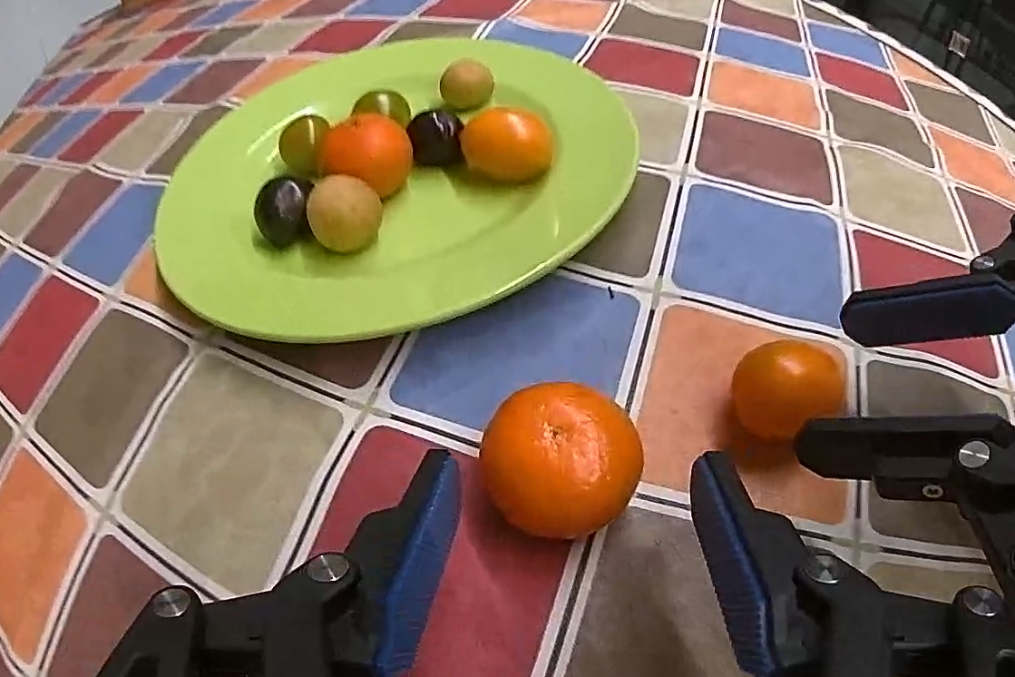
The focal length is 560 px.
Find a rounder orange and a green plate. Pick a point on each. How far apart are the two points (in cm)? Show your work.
Rounder orange: at (561, 460), depth ≈ 12.2 cm
Green plate: at (581, 177), depth ≈ 21.5 cm
Gap in the image plane ≈ 8.8 cm
Depth gap = 21.5 − 12.2 = 9.3 cm
Straight-line distance = √(gap in the image plane² + depth gap²) = √(8.8² + 9.3²) = 12.8 cm
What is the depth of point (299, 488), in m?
0.14
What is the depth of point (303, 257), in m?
0.20
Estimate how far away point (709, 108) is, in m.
0.29
